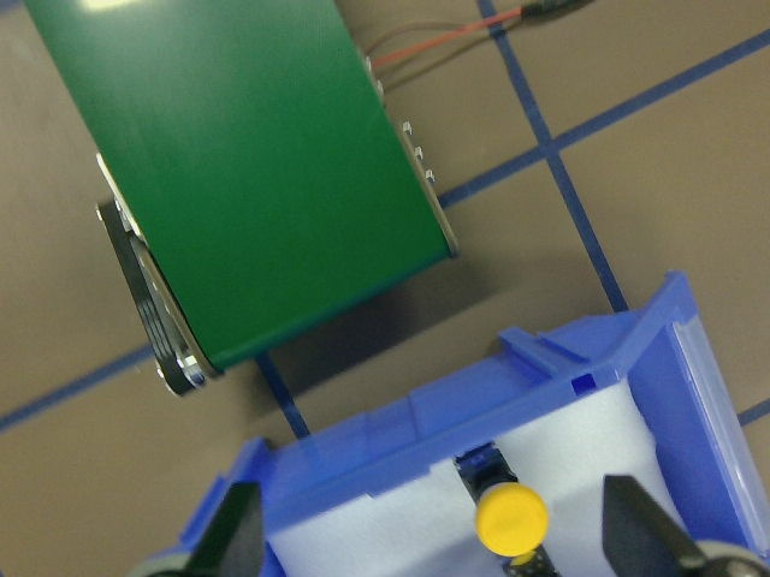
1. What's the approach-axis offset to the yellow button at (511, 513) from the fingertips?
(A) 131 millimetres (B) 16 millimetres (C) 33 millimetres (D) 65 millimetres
(A)
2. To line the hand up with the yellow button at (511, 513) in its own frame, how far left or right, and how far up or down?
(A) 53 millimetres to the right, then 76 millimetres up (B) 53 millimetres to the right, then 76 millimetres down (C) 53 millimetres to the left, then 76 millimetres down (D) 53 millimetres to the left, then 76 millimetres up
(B)
